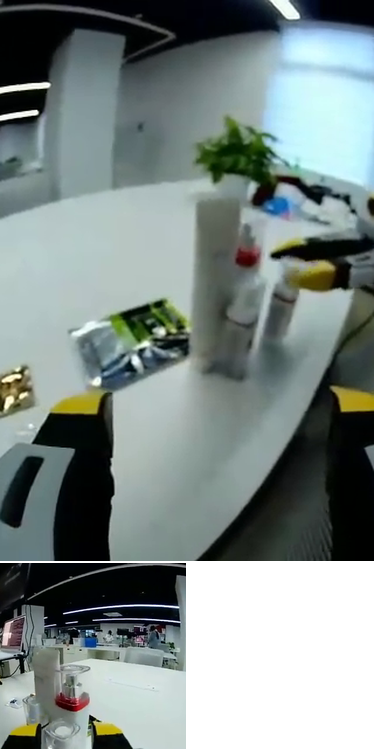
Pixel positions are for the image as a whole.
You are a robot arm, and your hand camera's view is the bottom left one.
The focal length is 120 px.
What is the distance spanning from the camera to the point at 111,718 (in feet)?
0.970

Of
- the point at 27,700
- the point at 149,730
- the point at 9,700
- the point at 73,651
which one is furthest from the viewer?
the point at 73,651

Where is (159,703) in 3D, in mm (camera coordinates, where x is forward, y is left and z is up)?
(367, -242, -155)

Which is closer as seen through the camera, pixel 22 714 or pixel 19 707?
pixel 22 714

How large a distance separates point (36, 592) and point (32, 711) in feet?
14.205

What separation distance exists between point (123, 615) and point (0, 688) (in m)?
5.531

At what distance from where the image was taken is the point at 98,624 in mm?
5551

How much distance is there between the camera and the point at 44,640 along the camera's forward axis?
3792mm

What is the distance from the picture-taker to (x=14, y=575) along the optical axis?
20.46 inches

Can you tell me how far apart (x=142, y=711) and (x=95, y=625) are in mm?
5441

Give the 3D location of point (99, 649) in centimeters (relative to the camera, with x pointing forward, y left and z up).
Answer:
(279.0, -14.7, 14.6)

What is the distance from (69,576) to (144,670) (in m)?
3.029

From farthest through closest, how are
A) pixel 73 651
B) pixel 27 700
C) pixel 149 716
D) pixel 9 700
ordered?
pixel 73 651
pixel 9 700
pixel 149 716
pixel 27 700

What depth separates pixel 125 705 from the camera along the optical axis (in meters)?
0.372

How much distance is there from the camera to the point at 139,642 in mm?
4517

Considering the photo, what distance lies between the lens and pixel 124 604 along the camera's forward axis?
173.44 inches

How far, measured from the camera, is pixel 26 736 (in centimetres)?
6.5

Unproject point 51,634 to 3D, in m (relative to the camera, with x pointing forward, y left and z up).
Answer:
(5.202, 1.810, 0.991)

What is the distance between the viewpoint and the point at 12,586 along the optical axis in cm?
53.1

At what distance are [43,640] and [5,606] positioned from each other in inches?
133.68

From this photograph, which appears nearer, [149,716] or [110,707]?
[149,716]

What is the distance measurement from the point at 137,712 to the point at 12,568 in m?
0.991
